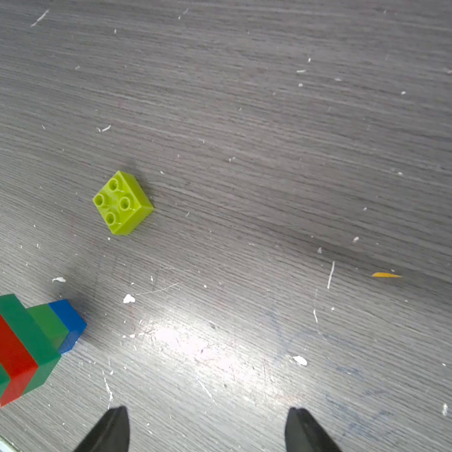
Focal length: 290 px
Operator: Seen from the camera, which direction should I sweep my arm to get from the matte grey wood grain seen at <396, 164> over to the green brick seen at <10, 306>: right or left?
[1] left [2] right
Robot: 1
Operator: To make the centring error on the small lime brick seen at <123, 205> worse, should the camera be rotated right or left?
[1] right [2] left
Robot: 1
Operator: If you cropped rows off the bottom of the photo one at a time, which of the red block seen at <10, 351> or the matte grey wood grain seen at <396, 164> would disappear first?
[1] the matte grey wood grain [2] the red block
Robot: 2
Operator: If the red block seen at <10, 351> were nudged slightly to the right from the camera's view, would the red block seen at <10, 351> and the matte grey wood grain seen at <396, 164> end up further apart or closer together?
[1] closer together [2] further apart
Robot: 1
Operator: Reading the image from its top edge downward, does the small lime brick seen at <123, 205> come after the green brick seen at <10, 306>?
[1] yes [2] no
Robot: 2
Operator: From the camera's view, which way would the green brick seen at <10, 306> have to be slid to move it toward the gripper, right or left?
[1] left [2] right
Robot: 2
